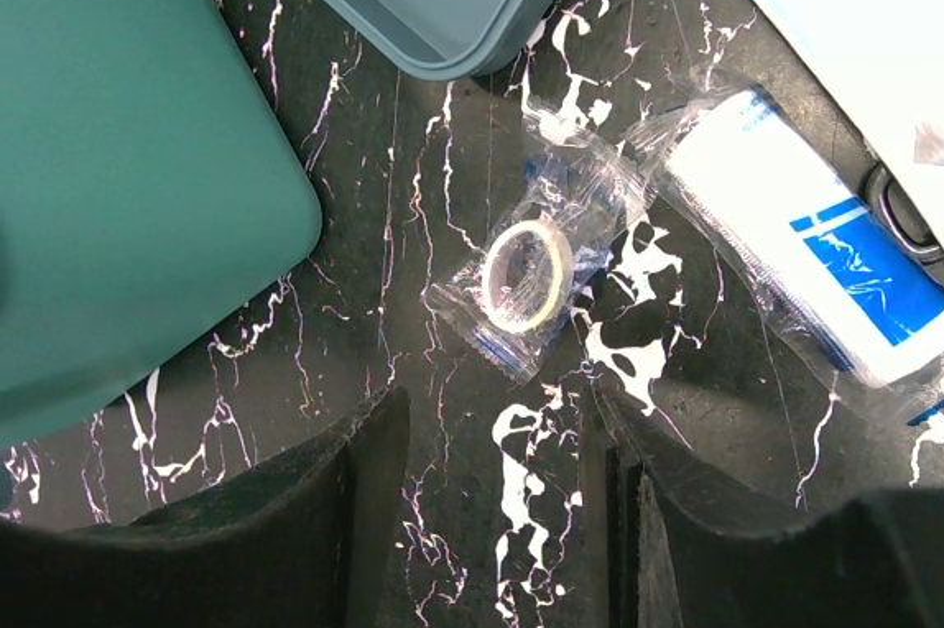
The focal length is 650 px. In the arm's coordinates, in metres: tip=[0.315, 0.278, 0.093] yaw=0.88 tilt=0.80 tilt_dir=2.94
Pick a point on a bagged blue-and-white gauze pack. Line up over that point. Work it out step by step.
Bagged blue-and-white gauze pack: at (806, 260)
Where the gripper would land: (597, 332)
Gap right in the image ≈ 0.063 m
Gap up in the image ≈ 0.030 m
Image right, in the arm's axes = (cos(yaw), sin(yaw)) = (cos(0.88), sin(0.88)) = (0.637, 0.771)
Image up, in the arm's axes = (-sin(yaw), cos(yaw)) = (-0.771, 0.637)
Move = gap right × image right + gap up × image up = 0.063 × (0.637, 0.771) + 0.030 × (-0.771, 0.637) = (0.017, 0.068) m
Goal = tip + move = (0.315, 0.278) + (0.017, 0.068) = (0.332, 0.346) m
Length of the move = √(0.017² + 0.068²) = 0.070 m
Lined up before moving (within 0.02 m)? 0.070 ≥ 0.02, so no
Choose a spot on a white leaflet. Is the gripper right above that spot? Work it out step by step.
White leaflet: at (921, 38)
Where the gripper would land: (597, 332)
Gap right in the image ≈ 0.085 m
Gap up in the image ≈ 0.085 m
Image right, in the arm's axes = (cos(yaw), sin(yaw)) = (cos(0.88), sin(0.88)) = (0.637, 0.771)
Image up, in the arm's axes = (-sin(yaw), cos(yaw)) = (-0.771, 0.637)
Move = gap right × image right + gap up × image up = 0.085 × (0.637, 0.771) + 0.085 × (-0.771, 0.637) = (-0.011, 0.120) m
Goal = tip + move = (0.315, 0.278) + (-0.011, 0.120) = (0.304, 0.398) m
Length of the move = √((-0.011)² + 0.120²) = 0.121 m
Lined up (within 0.02 m)? 0.121 ≥ 0.02, so no
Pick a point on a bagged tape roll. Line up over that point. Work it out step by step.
Bagged tape roll: at (527, 277)
Where the gripper would land: (597, 332)
Gap right in the image ≈ -0.020 m
Gap up in the image ≈ 0.020 m
Image right, in the arm's axes = (cos(yaw), sin(yaw)) = (cos(0.88), sin(0.88)) = (0.637, 0.771)
Image up, in the arm's axes = (-sin(yaw), cos(yaw)) = (-0.771, 0.637)
Move = gap right × image right + gap up × image up = -0.020 × (0.637, 0.771) + 0.020 × (-0.771, 0.637) = (-0.028, -0.003) m
Goal = tip + move = (0.315, 0.278) + (-0.028, -0.003) = (0.287, 0.275) m
Length of the move = √((-0.028)² + (-0.003)²) = 0.028 m
Lined up before moving (within 0.02 m)? 0.028 ≥ 0.02, so no
